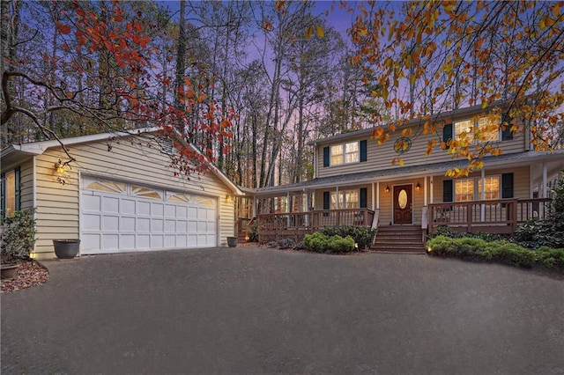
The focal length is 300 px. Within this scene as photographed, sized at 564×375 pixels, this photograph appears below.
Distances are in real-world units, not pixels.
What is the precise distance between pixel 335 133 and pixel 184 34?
13.4 m

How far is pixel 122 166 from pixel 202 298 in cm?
629

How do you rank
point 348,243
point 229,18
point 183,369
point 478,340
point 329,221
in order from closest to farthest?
point 183,369 < point 478,340 < point 348,243 < point 329,221 < point 229,18

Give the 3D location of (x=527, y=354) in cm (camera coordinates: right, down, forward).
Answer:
(252, 171, 304)

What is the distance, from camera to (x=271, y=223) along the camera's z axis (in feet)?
43.9

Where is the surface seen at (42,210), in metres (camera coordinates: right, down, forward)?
(-5.96, 0.58, 7.38)

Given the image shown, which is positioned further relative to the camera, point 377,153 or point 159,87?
point 377,153

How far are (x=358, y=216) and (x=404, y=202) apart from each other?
2754 mm

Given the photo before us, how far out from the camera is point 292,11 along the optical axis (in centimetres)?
1777

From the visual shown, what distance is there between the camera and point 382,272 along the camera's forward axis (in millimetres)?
6520

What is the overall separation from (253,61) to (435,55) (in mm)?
15651

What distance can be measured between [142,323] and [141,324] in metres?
0.03

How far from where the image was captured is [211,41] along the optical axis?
52.3 ft

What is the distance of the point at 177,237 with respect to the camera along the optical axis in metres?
10.7

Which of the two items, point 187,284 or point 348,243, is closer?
point 187,284

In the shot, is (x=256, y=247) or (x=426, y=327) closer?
(x=426, y=327)

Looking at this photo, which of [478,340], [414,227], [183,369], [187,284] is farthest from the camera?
[414,227]

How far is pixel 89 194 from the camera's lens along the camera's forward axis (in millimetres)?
8375

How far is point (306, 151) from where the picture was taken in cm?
2480

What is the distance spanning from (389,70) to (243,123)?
19.4m

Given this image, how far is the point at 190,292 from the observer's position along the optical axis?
5.02 meters

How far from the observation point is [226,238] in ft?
41.0

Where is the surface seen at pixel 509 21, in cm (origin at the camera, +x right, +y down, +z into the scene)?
(286, -208, 371)
